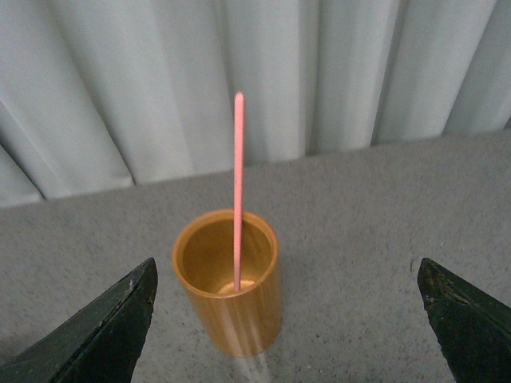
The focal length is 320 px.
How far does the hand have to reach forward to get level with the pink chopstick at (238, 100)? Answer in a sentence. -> Ignoring sideways offset, the pink chopstick at (238, 100) is ahead of the fingertips along the gripper's axis by 6.4 inches.
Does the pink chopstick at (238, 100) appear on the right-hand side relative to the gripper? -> no
